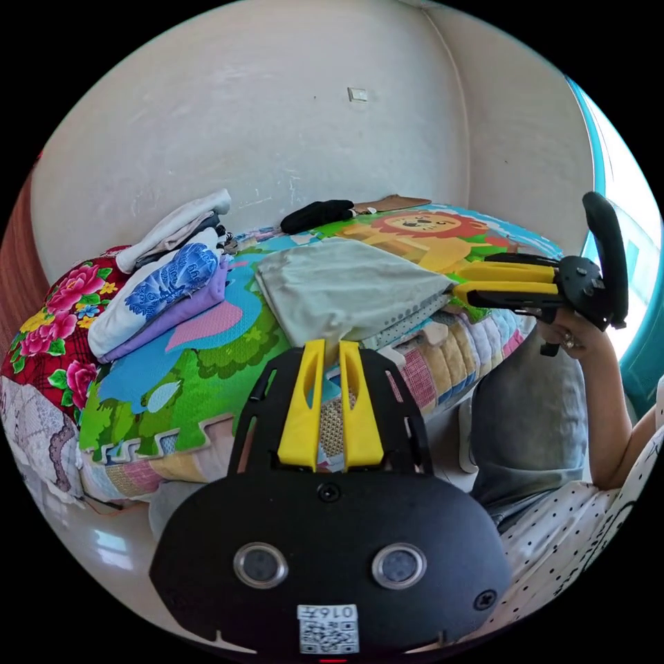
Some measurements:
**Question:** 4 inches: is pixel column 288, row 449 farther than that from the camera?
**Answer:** No

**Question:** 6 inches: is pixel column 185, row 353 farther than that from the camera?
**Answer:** Yes

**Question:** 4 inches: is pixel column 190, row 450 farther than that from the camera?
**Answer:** Yes

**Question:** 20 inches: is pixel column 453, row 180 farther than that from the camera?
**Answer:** Yes

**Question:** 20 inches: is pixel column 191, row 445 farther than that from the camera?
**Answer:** No

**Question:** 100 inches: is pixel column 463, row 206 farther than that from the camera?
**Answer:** No

